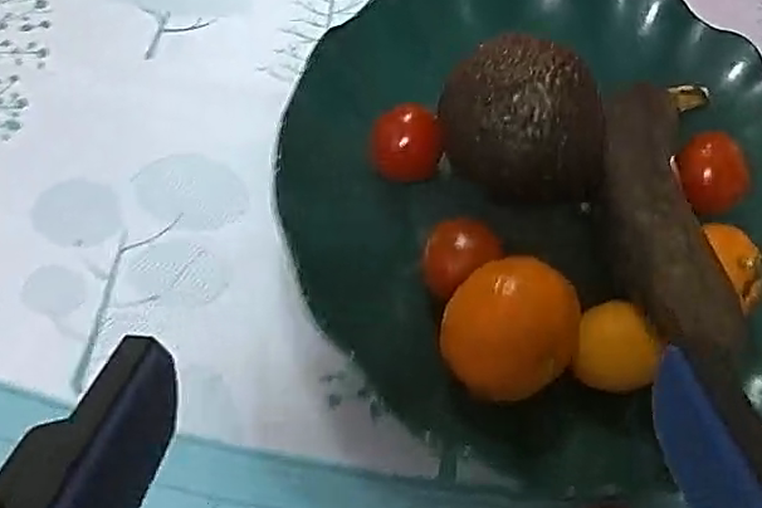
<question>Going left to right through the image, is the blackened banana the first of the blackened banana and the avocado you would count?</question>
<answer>no</answer>
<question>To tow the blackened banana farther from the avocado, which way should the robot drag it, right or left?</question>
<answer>right</answer>
